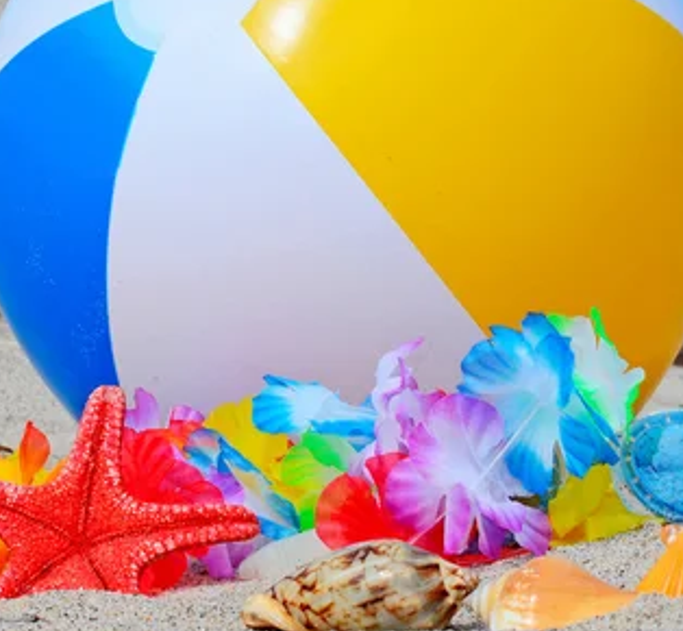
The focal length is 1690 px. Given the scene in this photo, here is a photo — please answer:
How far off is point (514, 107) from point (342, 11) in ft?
1.17

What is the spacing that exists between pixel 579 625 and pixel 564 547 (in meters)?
0.68

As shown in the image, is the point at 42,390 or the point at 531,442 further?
the point at 42,390

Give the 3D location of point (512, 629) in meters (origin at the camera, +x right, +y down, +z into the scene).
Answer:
(0.23, 0.43, 2.32)

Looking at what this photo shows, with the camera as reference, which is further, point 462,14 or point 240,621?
point 462,14

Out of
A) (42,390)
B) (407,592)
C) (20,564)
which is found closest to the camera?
(407,592)

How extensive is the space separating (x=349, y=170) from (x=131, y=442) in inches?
23.9

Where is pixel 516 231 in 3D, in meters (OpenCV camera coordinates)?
(0.32, -0.15, 3.05)

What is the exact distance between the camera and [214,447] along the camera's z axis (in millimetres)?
3005

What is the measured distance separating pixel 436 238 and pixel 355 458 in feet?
1.37

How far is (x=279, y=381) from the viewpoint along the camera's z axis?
3.05 meters

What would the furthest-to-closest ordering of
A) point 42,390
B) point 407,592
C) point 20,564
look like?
point 42,390, point 20,564, point 407,592

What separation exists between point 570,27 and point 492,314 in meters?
0.55

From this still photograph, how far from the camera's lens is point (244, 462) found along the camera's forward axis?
2.98 meters

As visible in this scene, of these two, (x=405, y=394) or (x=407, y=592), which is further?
(x=405, y=394)

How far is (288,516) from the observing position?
3.03 m

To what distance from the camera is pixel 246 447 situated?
10.1 feet

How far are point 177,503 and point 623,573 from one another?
74cm

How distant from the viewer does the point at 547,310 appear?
3134 mm

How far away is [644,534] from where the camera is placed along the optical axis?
296 cm

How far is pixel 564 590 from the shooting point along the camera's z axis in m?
2.36

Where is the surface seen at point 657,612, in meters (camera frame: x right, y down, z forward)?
(0.42, 0.40, 2.26)

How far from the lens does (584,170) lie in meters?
3.09
